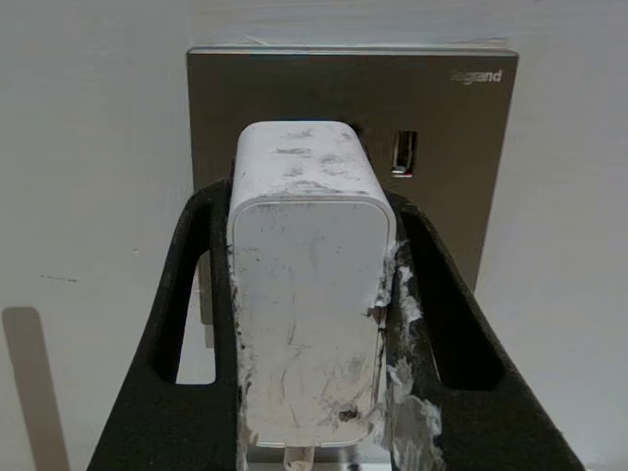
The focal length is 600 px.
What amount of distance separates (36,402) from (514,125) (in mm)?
206

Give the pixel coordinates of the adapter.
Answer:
(310, 297)

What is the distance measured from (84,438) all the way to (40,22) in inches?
6.41

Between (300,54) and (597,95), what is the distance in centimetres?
9.1

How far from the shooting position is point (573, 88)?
192mm

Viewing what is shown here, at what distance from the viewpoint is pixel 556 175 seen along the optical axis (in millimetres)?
202

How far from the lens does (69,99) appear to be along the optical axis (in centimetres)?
18.9

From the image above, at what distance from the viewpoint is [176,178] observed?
20.0 cm

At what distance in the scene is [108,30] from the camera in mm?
182

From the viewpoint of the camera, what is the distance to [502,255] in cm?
21.2

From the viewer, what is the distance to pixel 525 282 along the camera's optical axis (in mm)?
216

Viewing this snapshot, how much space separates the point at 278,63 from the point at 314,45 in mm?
14

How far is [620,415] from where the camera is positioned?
0.780ft

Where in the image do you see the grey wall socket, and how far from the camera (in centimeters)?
(452,132), 18.8 centimeters

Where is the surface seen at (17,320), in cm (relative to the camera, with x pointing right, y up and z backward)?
(-11.3, -3.2, -22.0)

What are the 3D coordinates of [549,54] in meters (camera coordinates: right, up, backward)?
(0.069, 0.054, -0.188)
